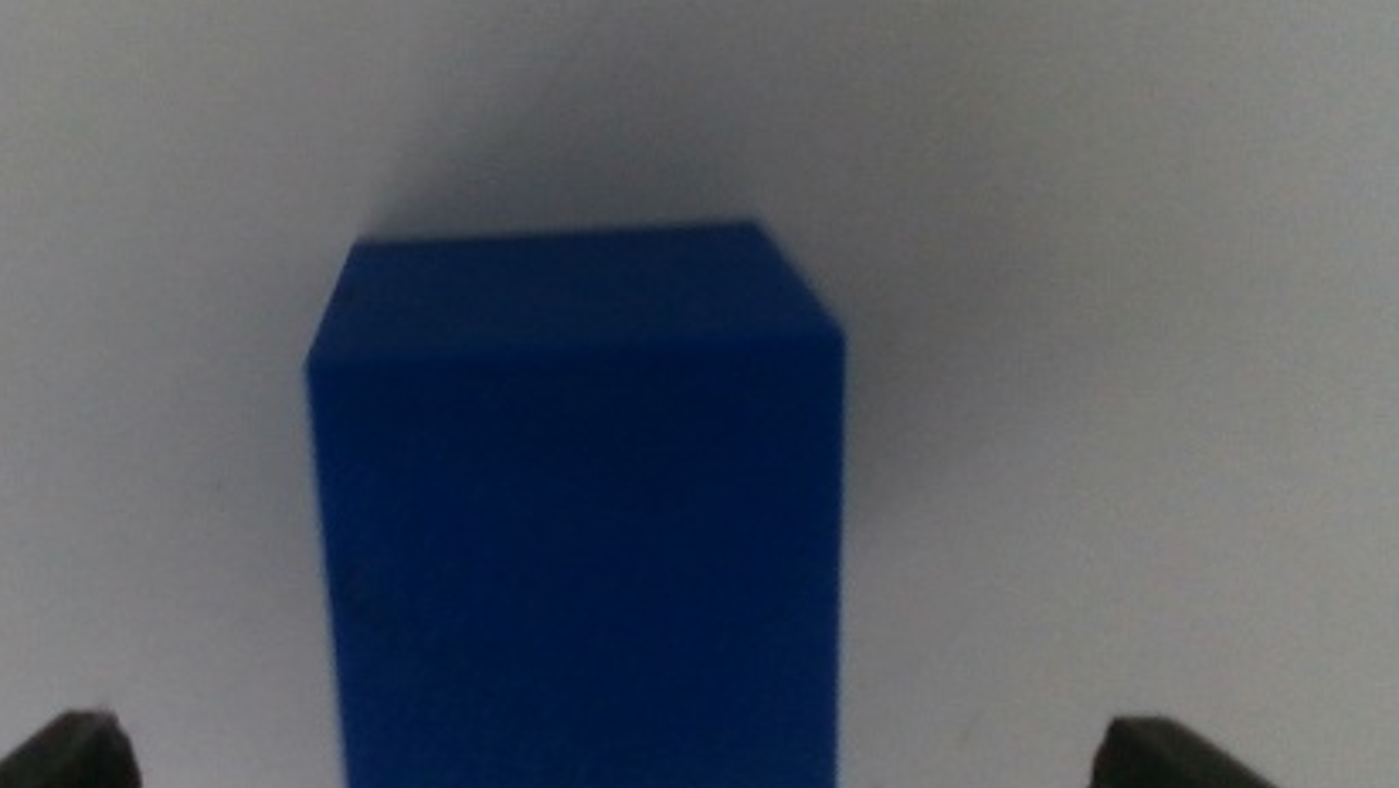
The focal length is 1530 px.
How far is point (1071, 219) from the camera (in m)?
0.184
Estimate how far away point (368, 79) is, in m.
0.176
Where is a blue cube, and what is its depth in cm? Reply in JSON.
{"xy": [575, 385], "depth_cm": 13.8}
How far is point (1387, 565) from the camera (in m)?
0.200
